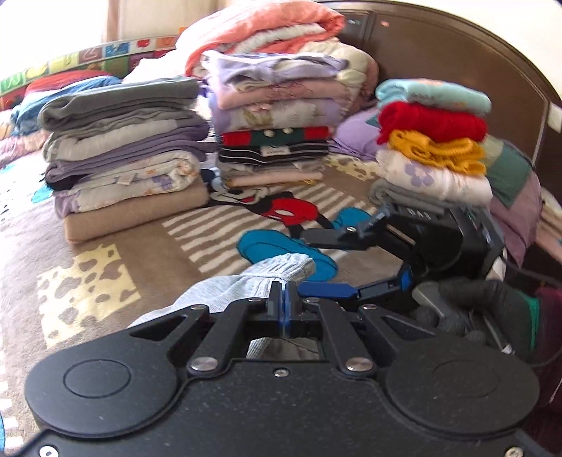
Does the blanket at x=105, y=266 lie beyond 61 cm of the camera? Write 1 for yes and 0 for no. 0
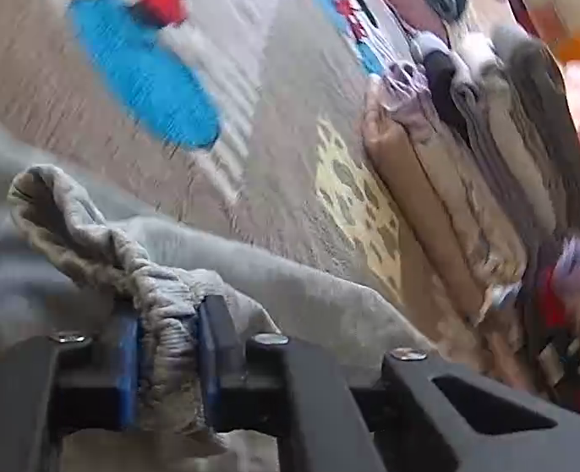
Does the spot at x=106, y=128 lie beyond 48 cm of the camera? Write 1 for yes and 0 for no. 0
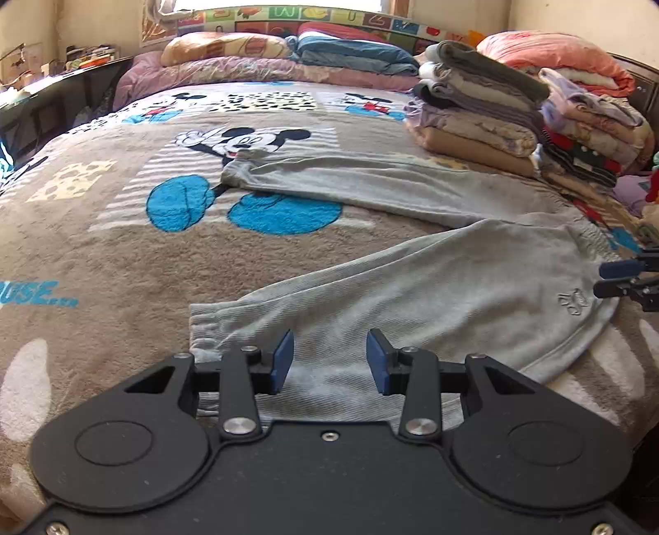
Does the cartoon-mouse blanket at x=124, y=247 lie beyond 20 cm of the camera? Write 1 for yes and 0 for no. 1
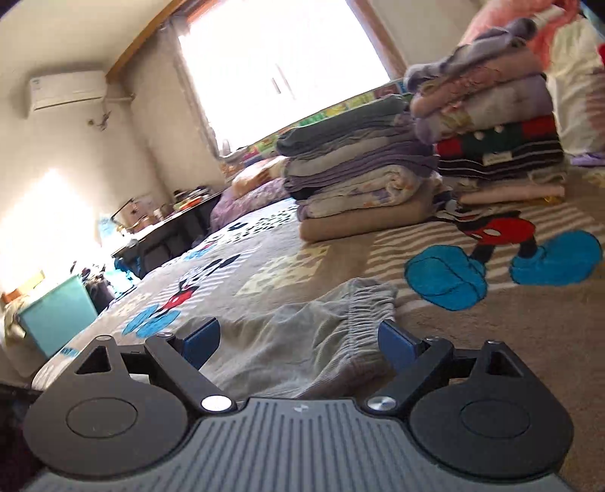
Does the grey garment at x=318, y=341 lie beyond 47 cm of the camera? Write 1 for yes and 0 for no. 0
